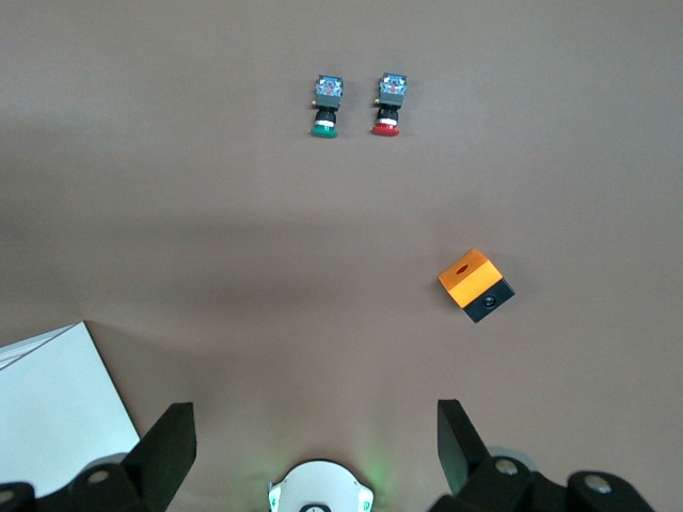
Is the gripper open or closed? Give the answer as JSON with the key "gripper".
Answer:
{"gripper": "open"}
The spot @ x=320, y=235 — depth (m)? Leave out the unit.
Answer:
0.642
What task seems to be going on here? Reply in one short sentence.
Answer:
The gripper seems to be positioned to handle the small parts laid out on the plain surface.
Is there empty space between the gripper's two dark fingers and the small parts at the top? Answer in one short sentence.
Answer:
Yes, there is bare surface between them.
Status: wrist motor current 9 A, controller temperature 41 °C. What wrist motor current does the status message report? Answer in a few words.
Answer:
9 A
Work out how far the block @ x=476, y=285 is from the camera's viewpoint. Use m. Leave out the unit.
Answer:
0.577
